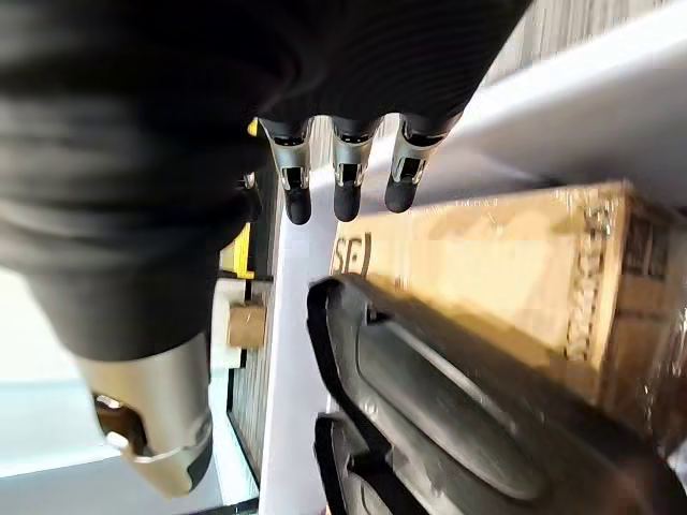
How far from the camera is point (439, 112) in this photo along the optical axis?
0.288ft

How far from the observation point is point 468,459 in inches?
6.98

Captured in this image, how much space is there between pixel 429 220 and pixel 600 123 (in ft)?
0.386

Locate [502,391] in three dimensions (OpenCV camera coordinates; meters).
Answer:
(0.083, 0.056, 0.162)

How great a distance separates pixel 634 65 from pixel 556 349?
12.1 centimetres

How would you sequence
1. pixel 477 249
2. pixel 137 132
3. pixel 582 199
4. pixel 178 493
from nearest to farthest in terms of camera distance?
1. pixel 137 132
2. pixel 178 493
3. pixel 582 199
4. pixel 477 249

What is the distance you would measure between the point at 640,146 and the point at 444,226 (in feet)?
0.348

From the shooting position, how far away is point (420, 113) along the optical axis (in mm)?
87

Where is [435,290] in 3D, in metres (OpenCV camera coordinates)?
(0.076, 0.012, 0.238)

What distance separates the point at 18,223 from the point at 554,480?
17.6cm

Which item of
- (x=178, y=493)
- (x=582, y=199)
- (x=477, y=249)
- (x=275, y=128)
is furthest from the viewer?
(x=477, y=249)

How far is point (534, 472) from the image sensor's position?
0.457 ft

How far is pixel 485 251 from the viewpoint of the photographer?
0.205m

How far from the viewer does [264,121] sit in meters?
0.117

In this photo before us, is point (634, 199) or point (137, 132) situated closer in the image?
point (137, 132)

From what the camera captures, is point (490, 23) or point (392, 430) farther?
point (392, 430)

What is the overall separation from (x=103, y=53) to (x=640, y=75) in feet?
0.491

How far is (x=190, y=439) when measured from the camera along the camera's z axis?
7.6cm

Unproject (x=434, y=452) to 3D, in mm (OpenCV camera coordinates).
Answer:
(65, 109, 207)

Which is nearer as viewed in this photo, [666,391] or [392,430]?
[666,391]

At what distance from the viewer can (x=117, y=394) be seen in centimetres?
6.3

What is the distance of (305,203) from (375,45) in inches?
4.18

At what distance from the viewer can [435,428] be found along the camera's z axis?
204 mm
